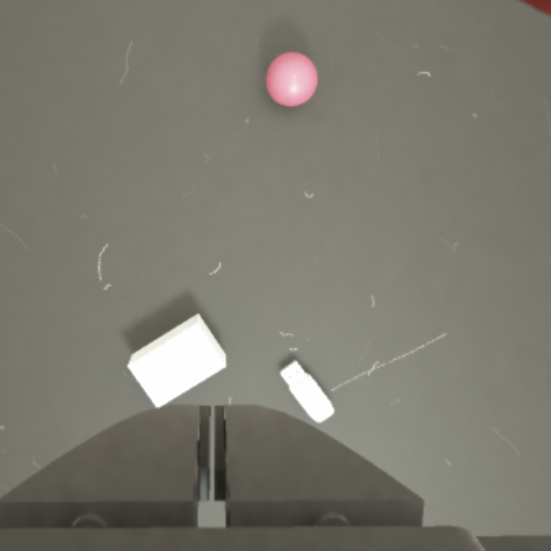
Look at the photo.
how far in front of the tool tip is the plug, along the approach The remaining forward travel before the fingers are even with the plug is 22.2 cm.
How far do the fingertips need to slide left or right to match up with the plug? Laterally, the plug lies away from the gripper tips by 5.7 cm right.
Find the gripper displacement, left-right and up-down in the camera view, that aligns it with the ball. To point right at the ball, I need to shift 4.2 cm right and 9.9 cm up.
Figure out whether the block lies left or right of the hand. The block is positioned to the gripper's left.
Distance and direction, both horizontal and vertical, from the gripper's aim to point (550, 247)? The sideways and vertical offset from the gripper's axis to point (550, 247) is 20.7 cm right and 0.3 cm up.
